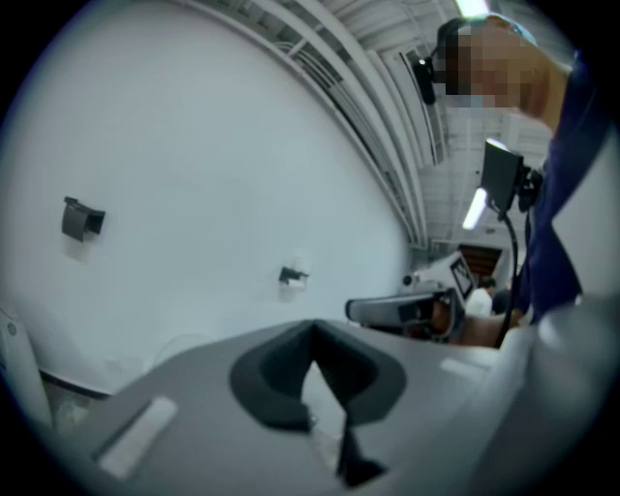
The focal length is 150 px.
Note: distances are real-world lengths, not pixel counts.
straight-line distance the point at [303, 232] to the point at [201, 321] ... 0.8 m.
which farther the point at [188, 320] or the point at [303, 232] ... The point at [303, 232].
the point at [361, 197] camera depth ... 1.5 m.
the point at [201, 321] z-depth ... 0.6 m.
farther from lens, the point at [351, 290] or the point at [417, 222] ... The point at [417, 222].
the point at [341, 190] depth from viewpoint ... 1.2 m.
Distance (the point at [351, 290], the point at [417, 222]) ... 2.1 m.
